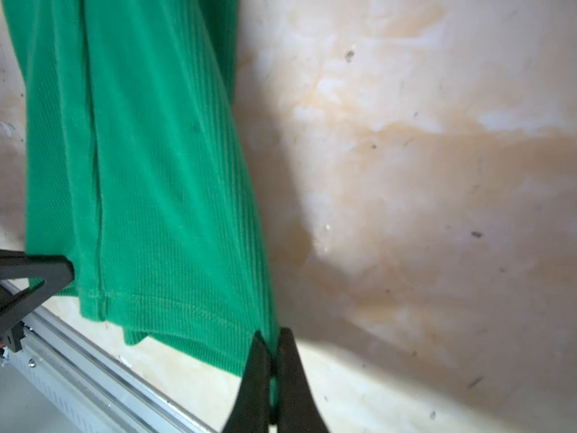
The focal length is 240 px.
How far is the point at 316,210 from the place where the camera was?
3.69 inches

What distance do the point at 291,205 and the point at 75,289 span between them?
0.18 m

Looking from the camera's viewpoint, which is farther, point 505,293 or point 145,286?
point 145,286

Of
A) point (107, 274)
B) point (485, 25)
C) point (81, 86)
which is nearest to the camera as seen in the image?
point (485, 25)

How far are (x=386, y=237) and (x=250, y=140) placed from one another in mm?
61

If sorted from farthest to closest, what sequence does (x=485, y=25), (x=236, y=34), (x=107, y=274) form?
(x=107, y=274), (x=236, y=34), (x=485, y=25)

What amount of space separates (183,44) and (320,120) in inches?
2.12

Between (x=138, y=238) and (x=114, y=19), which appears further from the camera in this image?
(x=138, y=238)

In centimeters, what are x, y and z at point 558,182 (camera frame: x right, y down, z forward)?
(7.0, -0.8, 6.8)

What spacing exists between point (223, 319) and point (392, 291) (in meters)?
0.08

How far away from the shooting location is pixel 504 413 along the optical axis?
88 millimetres

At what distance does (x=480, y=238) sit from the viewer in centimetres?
7.7

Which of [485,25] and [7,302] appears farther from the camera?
[7,302]

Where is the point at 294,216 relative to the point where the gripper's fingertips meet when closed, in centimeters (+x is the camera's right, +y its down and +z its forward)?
(1.0, -4.8, 0.3)

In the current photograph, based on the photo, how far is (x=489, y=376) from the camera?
8.7cm

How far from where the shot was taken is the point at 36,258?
146mm

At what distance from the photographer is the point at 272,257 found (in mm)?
106

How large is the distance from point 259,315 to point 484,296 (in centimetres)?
7.5

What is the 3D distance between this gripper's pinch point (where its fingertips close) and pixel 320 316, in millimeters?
25

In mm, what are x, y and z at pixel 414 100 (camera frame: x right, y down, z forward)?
(37, -32, 74)

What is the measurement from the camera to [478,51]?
2.61 inches

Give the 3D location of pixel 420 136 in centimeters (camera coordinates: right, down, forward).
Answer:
(4.0, -2.3, 7.6)

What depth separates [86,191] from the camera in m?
0.13

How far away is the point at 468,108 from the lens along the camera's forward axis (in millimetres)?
70

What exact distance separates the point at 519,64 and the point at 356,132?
4.1cm

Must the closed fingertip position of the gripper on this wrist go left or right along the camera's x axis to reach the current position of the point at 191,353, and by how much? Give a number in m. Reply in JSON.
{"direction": "left", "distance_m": 0.048}

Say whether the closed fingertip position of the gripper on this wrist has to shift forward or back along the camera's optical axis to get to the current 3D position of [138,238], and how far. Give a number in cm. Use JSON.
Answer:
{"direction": "forward", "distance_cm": 2.7}
